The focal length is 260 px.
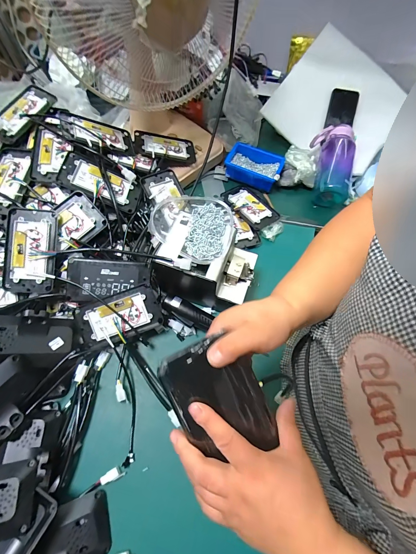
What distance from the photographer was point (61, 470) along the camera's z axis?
0.447 m

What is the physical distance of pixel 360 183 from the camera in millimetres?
751

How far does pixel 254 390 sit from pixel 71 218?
464 mm

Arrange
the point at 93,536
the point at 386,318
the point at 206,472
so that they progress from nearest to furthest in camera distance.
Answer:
the point at 386,318 < the point at 206,472 < the point at 93,536

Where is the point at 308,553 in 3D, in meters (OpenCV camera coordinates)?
(0.081, 0.224, 0.213)

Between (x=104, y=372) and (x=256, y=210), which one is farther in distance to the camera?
(x=256, y=210)

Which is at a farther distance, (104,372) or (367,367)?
(104,372)

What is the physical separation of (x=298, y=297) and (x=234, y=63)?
33.77 inches

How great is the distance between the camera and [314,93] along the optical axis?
0.809 m

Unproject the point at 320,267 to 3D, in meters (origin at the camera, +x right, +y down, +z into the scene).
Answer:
(0.129, -0.011, 0.304)

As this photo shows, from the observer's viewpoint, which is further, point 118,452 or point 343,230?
point 118,452

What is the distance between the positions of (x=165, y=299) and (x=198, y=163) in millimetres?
408

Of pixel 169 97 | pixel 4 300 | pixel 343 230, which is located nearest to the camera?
pixel 343 230

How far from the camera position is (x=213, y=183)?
0.752 m

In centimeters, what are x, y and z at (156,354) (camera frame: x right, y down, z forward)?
(-10.6, 16.0, 54.3)

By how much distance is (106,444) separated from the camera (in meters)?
0.470

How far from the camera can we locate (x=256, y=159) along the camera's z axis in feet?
2.494

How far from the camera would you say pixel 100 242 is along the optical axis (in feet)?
1.805

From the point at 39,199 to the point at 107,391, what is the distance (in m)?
0.402

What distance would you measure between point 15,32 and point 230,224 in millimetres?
997

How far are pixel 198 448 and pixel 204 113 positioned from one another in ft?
2.809

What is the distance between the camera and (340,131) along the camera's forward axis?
0.697 m

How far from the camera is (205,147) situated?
74.7cm
